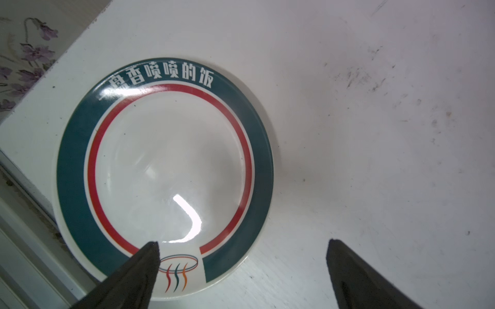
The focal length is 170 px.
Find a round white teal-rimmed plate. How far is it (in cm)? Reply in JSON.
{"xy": [164, 174], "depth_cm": 14.9}
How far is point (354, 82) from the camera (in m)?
0.154
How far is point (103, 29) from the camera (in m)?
0.157
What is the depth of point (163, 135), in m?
0.149
